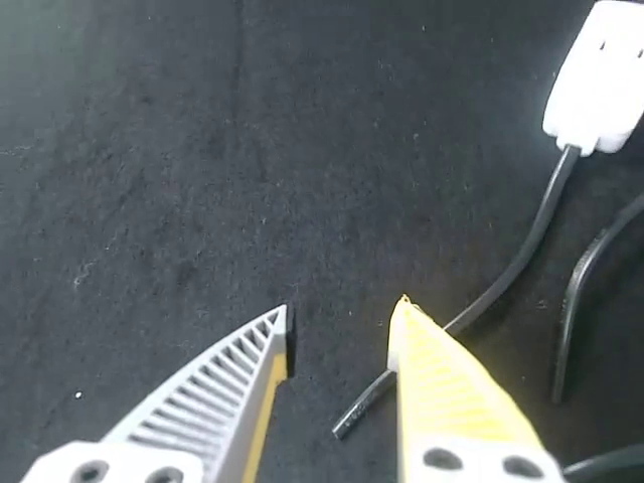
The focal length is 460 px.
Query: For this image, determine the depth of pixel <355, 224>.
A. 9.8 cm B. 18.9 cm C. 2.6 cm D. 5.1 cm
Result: B.
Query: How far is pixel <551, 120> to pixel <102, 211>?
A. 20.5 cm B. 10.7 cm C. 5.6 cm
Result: A.
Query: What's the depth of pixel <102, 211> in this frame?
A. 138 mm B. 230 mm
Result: B.
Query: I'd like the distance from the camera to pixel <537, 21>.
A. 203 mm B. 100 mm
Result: A.
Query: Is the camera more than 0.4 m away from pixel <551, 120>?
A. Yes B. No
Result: B.
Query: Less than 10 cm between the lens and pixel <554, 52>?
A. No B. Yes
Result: A.
